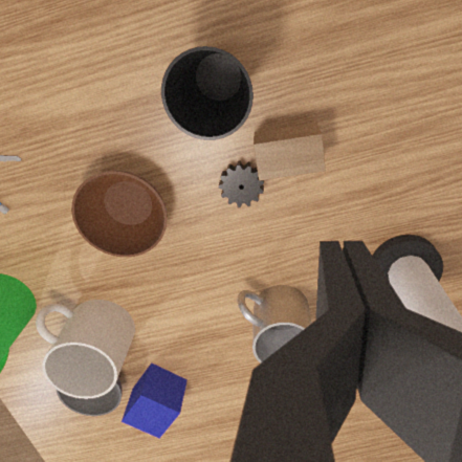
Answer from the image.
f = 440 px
1. Estimate how far from the lens the gear is. Tell me briefly.
That's 522 mm.
2. Estimate how far from the lens the mug seen at (275, 312) is. Tell me briefly.
That's 532 mm.
3. Estimate how far from the lens the block seen at (289, 151) is. Tell me briefly.
That's 454 mm.
4. Estimate how far from the lens the cup seen at (206, 93) is. Tell me briefly.
That's 476 mm.
5. Estimate how far from the lens the spot at (380, 46) is. Tell me briefly.
That's 460 mm.
6. Estimate how far from the lens the spot at (165, 219) is. Tell me briefly.
That's 499 mm.
7. Forward distance along the gripper's axis, fingertips to the spot at (207, 213)? Tell me briefly.
Still 401 mm.
8. Relative to my fingertips, how far to the side is the cup seen at (206, 93)? Tell me briefly.
73 mm left or so.
